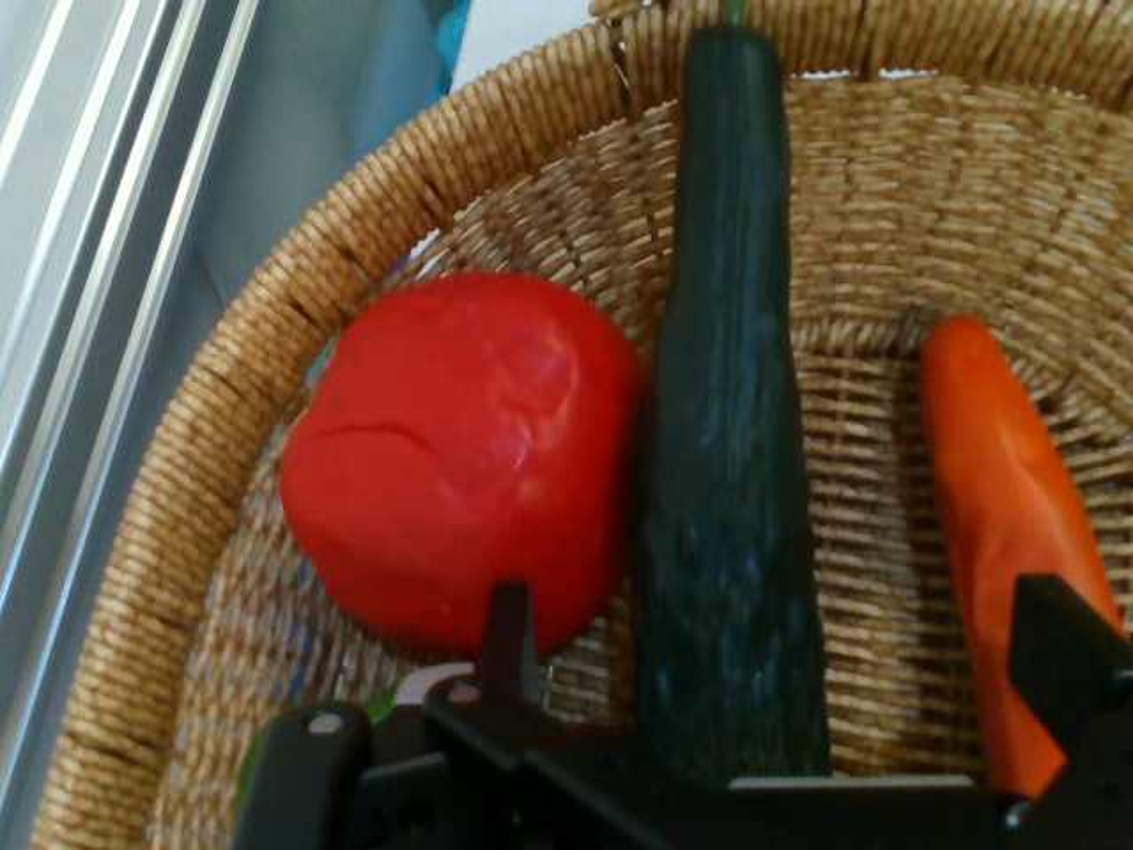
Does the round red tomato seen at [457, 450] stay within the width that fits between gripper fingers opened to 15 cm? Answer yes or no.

yes

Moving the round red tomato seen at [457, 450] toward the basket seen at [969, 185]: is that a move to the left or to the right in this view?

right

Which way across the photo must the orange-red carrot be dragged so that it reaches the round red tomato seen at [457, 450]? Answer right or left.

left

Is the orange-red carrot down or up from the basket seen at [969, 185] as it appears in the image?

down

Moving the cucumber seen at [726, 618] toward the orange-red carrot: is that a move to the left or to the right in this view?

right

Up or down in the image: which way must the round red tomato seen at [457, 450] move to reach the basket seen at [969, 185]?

up

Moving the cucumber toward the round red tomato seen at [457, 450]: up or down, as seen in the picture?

up

